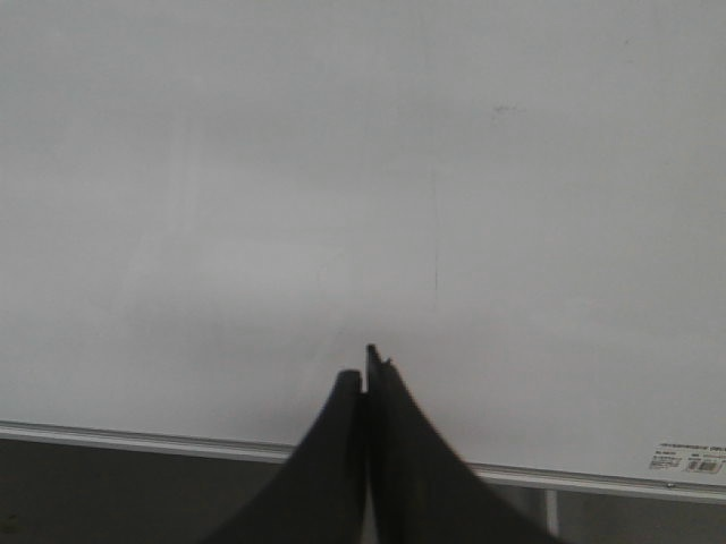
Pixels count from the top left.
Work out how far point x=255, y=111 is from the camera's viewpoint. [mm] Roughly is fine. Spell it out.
two hundred fifty-three millimetres
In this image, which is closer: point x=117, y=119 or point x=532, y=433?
point x=117, y=119
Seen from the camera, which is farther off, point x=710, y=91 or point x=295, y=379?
point x=295, y=379
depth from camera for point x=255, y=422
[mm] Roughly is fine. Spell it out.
three hundred seventy-four millimetres
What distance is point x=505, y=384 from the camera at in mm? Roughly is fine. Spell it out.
three hundred thirty-five millimetres
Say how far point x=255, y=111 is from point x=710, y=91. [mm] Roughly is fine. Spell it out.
one hundred ninety-five millimetres
